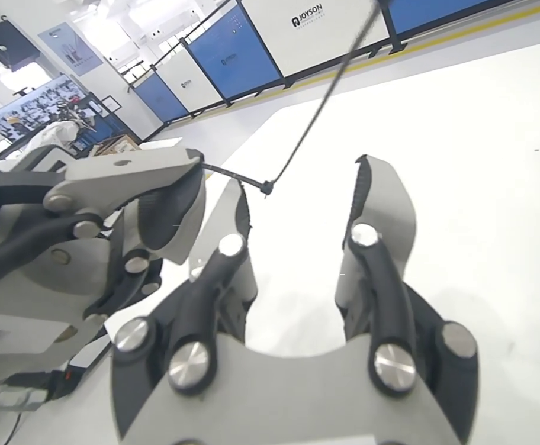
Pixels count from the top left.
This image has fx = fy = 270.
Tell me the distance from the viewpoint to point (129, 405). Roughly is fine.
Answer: about 7 cm
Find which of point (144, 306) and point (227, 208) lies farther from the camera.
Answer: point (144, 306)
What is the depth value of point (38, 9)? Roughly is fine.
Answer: about 287 cm
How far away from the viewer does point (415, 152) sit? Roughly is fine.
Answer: about 29 cm
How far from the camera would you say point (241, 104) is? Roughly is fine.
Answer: about 313 cm
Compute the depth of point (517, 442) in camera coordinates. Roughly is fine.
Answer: about 14 cm
